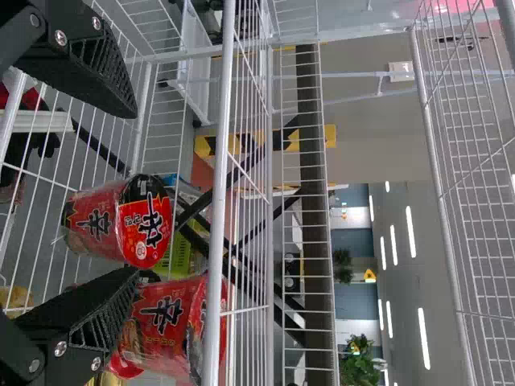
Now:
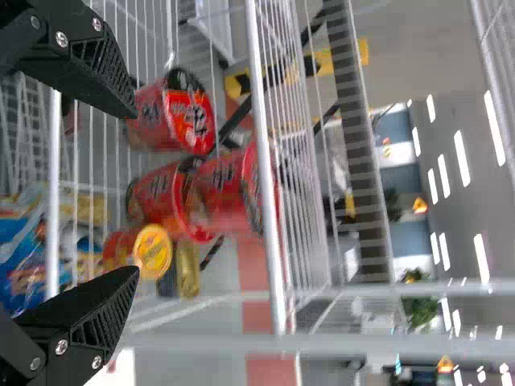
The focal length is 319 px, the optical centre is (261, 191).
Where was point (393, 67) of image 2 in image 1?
[368, 151]
